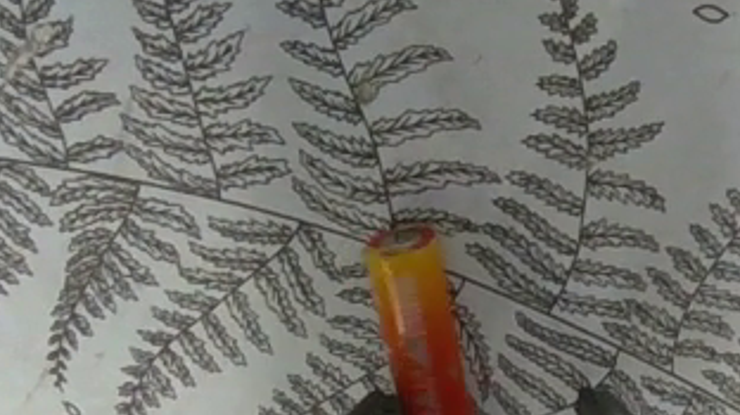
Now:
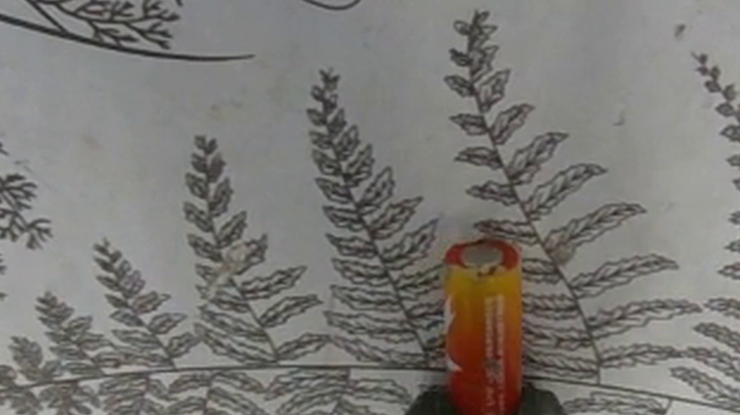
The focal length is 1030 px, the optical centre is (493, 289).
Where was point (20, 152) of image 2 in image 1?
out of view
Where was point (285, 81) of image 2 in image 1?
out of view
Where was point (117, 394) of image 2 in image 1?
out of view
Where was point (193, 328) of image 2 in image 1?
out of view
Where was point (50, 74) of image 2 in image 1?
out of view
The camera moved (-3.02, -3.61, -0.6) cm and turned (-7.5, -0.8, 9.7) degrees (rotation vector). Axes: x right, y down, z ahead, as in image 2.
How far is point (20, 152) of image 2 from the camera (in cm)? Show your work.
In image 1: out of view, so can't triangulate
Estimated depth ≈ 12.9 cm
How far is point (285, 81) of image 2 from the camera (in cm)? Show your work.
In image 1: out of view, so can't triangulate
Estimated depth ≈ 12.6 cm
